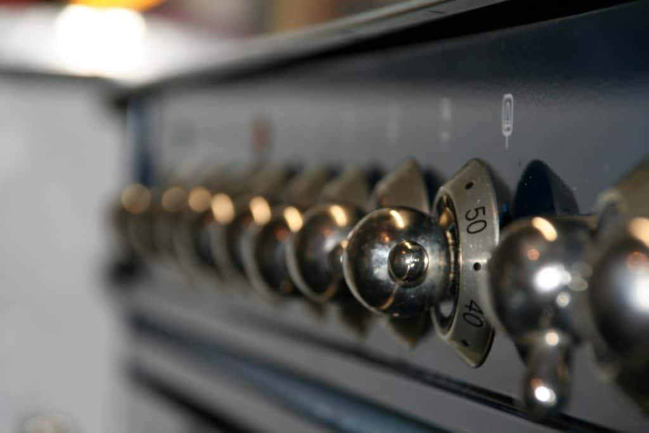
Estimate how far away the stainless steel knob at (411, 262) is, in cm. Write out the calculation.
Edge pixels: (474, 158), (475, 368)
Physical span ≈ 5.7 cm
Apparent span = √((475 − 474)² + (368 − 158)²) = 210 px
Focal length ≈ 1540 px
Distance from the camera = focal length × physical span ÷ apparent span = 1540 × 5.7 ÷ 210 = 41.8 cm
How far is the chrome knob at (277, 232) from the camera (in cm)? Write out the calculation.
Edge pixels: (304, 169), (278, 297)
Physical span ≈ 4.3 cm
Apparent span = √((304 − 278)² + (297 − 169)²) = 131 px
Distance from the camera = focal length × physical span ÷ apparent span = 1540 × 4.3 ÷ 131 = 50.5 cm
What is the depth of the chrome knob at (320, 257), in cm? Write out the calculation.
Edge pixels: (340, 201), (309, 297)
Physical span ≈ 3.0 cm
Apparent span = √((340 − 309)² + (297 − 201)²) = 101 px
Distance from the camera = focal length × physical span ÷ apparent span = 1540 × 3.0 ÷ 101 = 45.7 cm
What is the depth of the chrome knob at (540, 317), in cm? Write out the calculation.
Edge pixels: (548, 216), (528, 414)
Physical span ≈ 4.8 cm
Apparent span = √((548 − 528)² + (414 − 216)²) = 199 px
Distance from the camera = focal length × physical span ÷ apparent span = 1540 × 4.8 ÷ 199 = 37.1 cm
